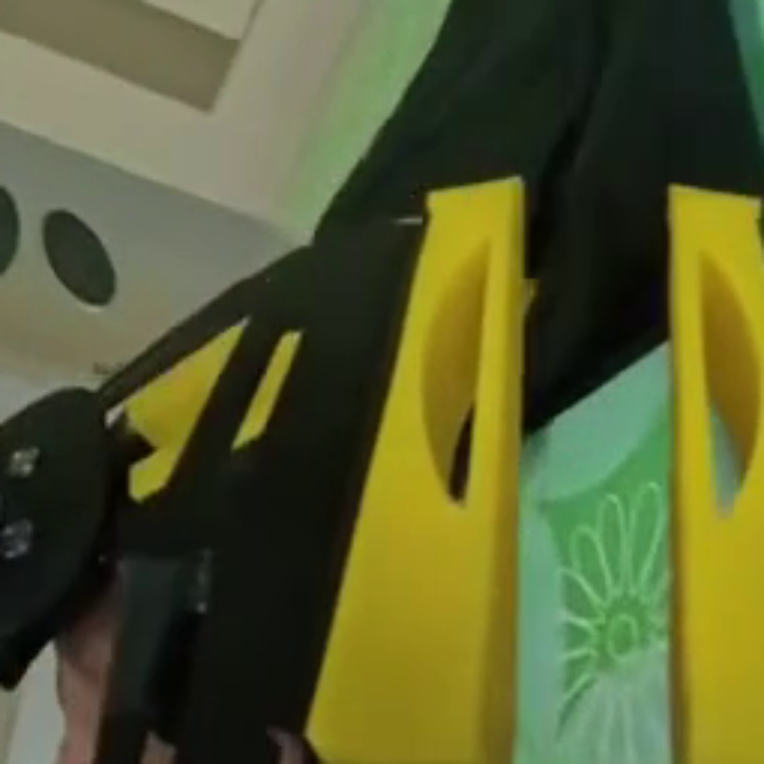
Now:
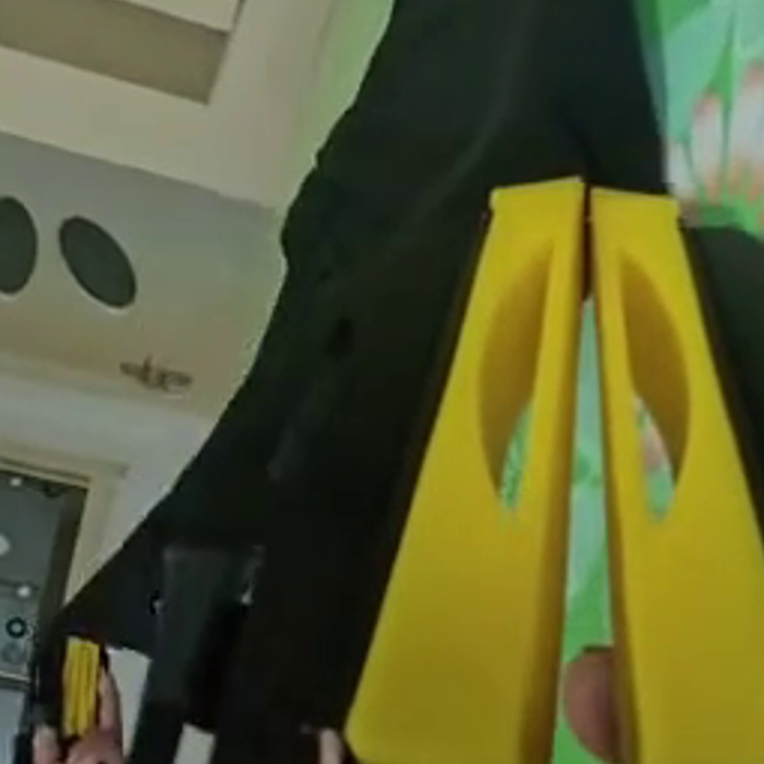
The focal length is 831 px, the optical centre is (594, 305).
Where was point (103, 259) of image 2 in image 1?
[85, 256]
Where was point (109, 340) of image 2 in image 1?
[83, 337]
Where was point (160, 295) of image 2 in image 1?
[139, 297]
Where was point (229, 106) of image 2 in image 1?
[231, 116]
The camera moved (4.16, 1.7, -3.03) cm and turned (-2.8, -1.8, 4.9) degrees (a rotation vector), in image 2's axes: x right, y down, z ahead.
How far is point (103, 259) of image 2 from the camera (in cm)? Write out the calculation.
In image 1: (85, 256)
Lens distortion: too large to triangulate
Estimated depth ≈ 240.9 cm
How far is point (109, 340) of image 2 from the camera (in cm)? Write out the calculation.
In image 1: (83, 337)
Lens distortion: too large to triangulate
Estimated depth ≈ 257.6 cm
